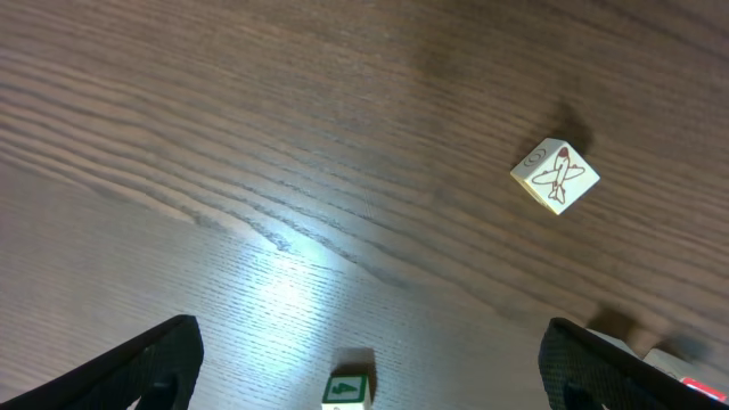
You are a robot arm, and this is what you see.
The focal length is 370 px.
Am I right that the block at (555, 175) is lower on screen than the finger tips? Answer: no
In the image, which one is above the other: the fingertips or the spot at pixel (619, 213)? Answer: the spot at pixel (619, 213)
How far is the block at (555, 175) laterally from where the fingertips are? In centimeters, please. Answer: 10.5 right
